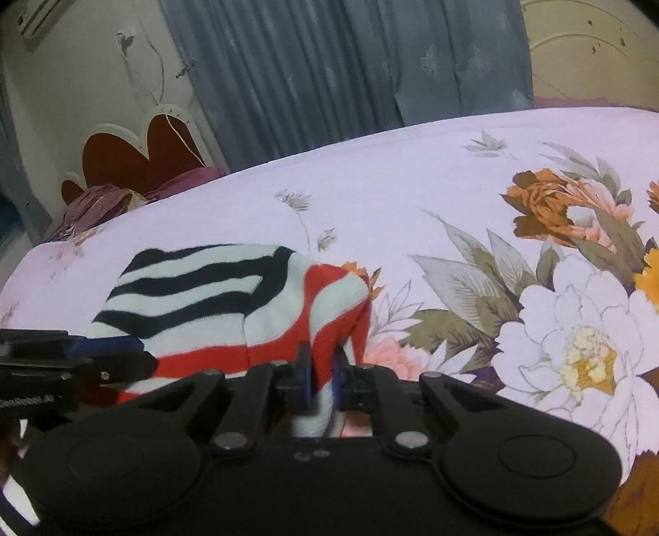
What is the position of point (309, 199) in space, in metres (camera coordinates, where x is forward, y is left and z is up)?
(0.323, 0.019, 0.092)

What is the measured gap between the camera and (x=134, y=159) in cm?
161.9

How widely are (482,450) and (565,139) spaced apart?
42.0cm

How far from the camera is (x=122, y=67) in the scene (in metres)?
1.206

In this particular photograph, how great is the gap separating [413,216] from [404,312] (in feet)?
0.336

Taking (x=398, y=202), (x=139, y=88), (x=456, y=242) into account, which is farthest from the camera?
(x=139, y=88)

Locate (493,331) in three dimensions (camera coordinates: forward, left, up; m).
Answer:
(0.159, -0.097, -0.027)

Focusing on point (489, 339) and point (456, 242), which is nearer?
point (489, 339)

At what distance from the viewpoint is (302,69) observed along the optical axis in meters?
1.225

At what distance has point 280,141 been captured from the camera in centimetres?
149.3

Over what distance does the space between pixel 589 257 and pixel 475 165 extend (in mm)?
165

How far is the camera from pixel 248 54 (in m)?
1.175

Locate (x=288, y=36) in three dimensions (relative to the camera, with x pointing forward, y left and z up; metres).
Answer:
(1.105, 0.186, 1.188)

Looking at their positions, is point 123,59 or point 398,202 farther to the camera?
point 123,59

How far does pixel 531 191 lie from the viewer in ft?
0.754

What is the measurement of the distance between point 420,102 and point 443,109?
115mm

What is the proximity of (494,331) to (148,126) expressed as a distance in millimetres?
2060

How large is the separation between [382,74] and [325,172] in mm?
1166

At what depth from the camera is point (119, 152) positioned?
158.1 centimetres

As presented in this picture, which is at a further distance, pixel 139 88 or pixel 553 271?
pixel 139 88

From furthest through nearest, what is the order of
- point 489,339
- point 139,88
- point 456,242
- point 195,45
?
point 139,88, point 195,45, point 456,242, point 489,339

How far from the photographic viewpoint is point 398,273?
214 millimetres

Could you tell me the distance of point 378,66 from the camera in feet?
3.691
